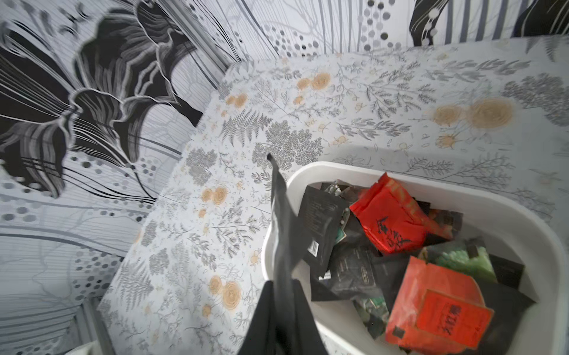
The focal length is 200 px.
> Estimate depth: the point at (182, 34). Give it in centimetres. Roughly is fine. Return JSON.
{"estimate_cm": 54}
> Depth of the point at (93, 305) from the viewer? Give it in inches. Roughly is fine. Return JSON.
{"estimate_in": 20}
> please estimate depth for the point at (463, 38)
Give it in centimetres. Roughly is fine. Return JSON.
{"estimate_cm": 29}
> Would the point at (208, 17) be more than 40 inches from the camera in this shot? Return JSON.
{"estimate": false}
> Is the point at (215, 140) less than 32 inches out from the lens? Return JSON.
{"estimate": true}
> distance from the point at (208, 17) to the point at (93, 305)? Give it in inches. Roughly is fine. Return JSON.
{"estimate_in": 30}
